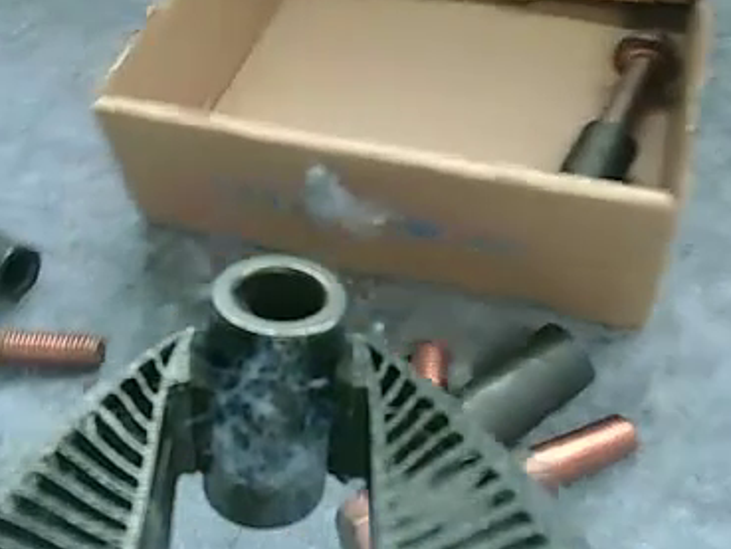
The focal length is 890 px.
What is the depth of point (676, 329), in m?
0.232
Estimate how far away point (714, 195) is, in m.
0.261
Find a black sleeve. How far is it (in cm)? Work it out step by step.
Pixel: (266, 407)
Edge pixels: (262, 528), (274, 255)
Apparent size = √((274 − 262)² + (528 − 255)²) = 273 px
Real size ≈ 3.5 cm
Depth = focal length × real size / apparent size = 890 × 3.5 / 273 = 11.4 cm
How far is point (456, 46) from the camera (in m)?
0.318
